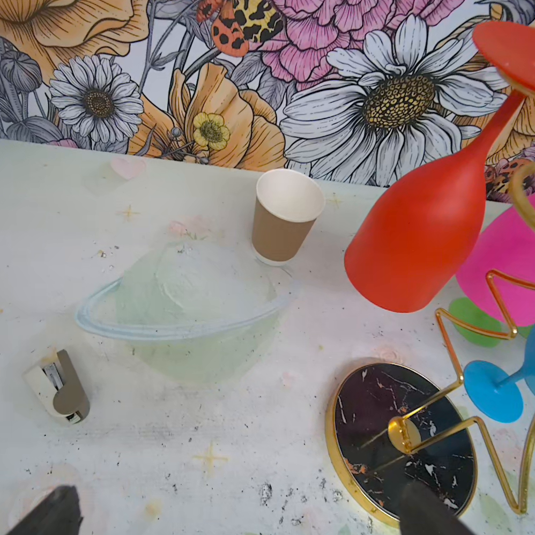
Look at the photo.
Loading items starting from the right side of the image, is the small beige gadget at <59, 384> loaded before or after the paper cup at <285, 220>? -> after
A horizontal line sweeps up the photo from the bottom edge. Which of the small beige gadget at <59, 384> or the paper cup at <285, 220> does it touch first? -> the small beige gadget
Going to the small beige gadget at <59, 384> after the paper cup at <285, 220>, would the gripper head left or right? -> left
